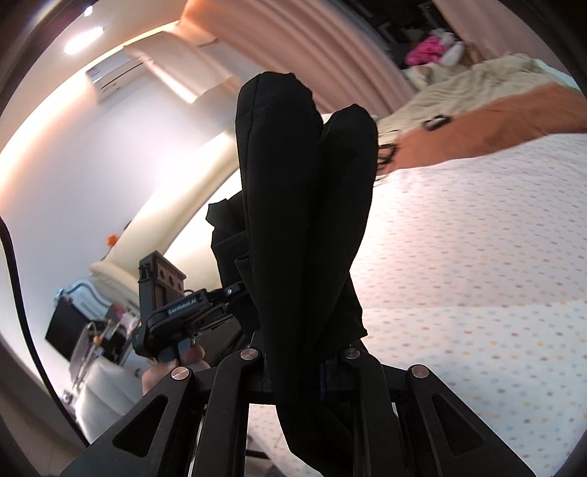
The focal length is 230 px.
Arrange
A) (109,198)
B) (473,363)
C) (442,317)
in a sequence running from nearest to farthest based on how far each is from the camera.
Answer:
(473,363), (442,317), (109,198)

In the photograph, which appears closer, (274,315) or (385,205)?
(274,315)

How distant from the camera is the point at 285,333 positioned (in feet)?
0.225

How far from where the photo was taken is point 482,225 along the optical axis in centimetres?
37.0

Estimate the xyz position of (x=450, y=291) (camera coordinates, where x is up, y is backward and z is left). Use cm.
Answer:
(-7.4, -35.6, -29.7)

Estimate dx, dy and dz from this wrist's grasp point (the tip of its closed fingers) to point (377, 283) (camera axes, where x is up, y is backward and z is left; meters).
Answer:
(-0.039, -0.397, -0.200)

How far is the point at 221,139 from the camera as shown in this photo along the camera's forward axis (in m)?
1.248

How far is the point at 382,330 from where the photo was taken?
421 millimetres

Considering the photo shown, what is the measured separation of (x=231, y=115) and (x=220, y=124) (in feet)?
0.435

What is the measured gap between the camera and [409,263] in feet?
1.583

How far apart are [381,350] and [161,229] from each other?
1.083 m

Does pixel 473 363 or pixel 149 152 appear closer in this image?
pixel 473 363

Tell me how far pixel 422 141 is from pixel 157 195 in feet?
4.046

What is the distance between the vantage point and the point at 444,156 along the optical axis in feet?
1.851

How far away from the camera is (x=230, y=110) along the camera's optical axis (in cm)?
140.9

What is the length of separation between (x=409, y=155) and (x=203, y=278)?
40.31 inches

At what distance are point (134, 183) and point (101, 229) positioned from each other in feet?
1.104

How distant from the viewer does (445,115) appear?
2.001 ft

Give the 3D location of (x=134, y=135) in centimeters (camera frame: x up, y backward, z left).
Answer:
(75.2, -103.0, 102.8)

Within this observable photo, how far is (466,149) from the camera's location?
0.495 meters

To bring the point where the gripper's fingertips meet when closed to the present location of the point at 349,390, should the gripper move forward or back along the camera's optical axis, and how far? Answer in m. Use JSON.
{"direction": "back", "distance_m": 0.064}

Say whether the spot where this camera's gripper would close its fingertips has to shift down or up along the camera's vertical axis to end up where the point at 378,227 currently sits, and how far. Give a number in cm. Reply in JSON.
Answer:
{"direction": "up", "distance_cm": 11.4}

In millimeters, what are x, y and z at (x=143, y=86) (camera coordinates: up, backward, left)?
(1182, -994, 1075)

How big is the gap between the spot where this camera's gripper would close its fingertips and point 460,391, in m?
0.312

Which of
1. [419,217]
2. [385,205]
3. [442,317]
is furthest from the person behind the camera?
[385,205]

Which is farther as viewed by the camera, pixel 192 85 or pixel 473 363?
pixel 192 85

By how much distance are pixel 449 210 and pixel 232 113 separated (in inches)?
62.13
